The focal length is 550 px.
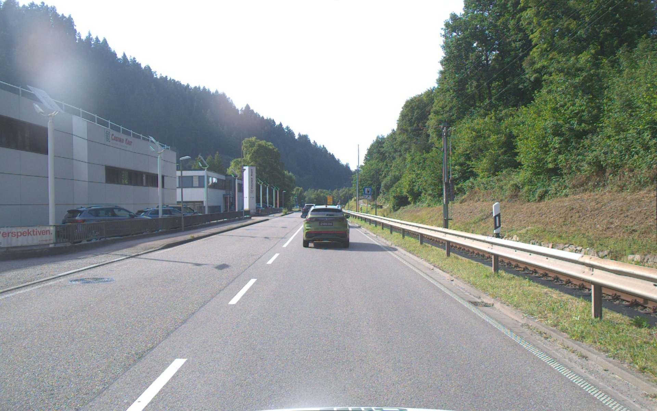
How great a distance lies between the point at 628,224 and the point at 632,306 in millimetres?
15085

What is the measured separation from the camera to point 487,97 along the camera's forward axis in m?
71.7

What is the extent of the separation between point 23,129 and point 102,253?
56.1 feet

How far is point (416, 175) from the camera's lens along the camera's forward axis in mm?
77608

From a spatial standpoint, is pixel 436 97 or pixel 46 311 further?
pixel 436 97

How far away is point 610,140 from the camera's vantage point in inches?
1137

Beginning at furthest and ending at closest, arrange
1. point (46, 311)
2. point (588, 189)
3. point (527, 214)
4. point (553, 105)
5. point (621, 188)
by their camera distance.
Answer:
point (553, 105)
point (527, 214)
point (588, 189)
point (621, 188)
point (46, 311)

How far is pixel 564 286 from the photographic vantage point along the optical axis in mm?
9384

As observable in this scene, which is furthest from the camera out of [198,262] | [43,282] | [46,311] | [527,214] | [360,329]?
[527,214]

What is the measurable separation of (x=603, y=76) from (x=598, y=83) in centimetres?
53

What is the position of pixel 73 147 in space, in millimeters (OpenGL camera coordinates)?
(-16121, 3219, -34149)

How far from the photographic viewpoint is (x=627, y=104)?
28.8 meters

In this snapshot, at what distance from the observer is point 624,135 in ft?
90.8

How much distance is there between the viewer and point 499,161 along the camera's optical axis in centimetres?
5029

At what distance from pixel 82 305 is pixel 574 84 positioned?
31382mm

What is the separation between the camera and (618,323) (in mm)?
6545

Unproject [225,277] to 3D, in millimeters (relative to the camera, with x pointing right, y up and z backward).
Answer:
(-2253, -1495, -11489)

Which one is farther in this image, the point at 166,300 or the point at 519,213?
the point at 519,213

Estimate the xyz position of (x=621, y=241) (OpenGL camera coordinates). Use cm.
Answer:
(1023, -132, -1964)

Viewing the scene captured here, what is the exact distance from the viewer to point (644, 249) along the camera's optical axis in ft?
57.3

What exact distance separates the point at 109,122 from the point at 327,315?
3950 cm

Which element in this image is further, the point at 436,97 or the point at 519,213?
the point at 436,97

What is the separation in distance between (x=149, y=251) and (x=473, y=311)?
11900 millimetres
